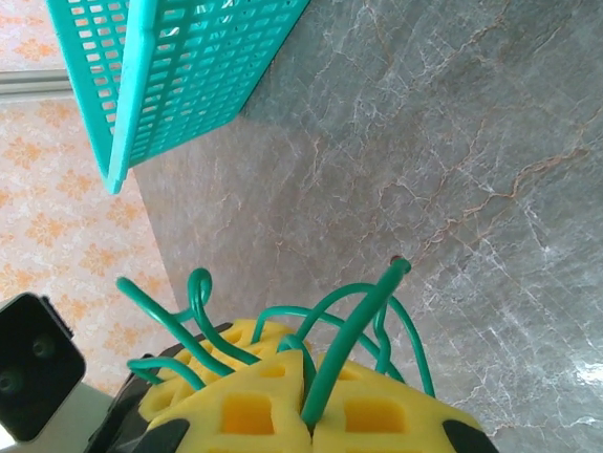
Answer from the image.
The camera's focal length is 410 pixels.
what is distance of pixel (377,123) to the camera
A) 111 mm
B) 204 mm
B

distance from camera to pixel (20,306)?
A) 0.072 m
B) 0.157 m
B

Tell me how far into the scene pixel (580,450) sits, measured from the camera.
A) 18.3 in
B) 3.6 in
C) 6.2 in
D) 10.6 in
C

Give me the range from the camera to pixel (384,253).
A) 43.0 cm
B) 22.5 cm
B

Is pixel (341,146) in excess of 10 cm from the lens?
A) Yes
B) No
A

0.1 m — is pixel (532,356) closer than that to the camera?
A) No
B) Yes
A

